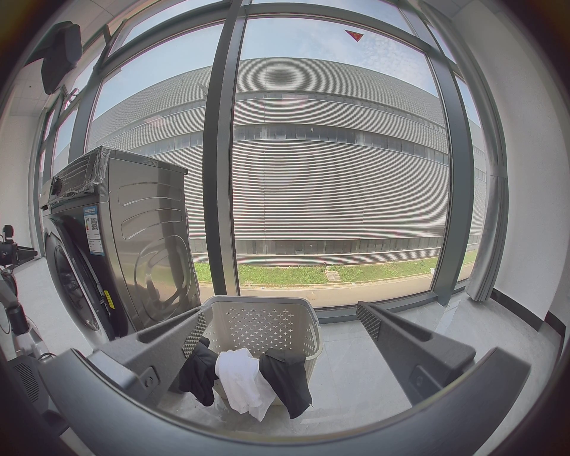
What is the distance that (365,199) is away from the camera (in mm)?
741

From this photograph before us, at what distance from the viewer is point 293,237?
0.77 m

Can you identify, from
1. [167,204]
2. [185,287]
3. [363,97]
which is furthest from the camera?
[363,97]

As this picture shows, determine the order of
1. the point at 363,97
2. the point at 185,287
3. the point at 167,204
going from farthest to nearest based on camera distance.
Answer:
the point at 363,97 → the point at 185,287 → the point at 167,204

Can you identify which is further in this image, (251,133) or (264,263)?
(264,263)

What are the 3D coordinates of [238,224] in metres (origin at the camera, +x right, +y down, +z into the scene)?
(-0.228, -0.015, 0.747)

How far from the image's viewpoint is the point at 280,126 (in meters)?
0.66

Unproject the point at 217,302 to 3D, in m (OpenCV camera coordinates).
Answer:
(-0.253, 0.282, 0.524)

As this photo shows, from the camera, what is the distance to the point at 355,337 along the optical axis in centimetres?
64.6

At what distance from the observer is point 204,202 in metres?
0.60

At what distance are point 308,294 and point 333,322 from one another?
8.65 inches

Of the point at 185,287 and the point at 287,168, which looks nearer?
the point at 185,287

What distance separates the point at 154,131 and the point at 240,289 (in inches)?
42.36

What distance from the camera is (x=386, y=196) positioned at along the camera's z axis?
2.424 ft

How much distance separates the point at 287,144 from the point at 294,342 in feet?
2.92

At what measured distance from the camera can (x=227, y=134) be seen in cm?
60.9

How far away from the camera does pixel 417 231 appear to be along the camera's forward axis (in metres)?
0.79

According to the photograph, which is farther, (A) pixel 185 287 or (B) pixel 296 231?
(B) pixel 296 231

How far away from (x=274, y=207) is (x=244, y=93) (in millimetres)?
611

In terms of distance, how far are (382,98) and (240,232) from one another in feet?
3.59

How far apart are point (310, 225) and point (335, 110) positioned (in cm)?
60.5

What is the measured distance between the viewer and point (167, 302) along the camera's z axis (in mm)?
410

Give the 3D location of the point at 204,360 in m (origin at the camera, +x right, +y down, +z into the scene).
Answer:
(-0.184, 0.305, 0.261)
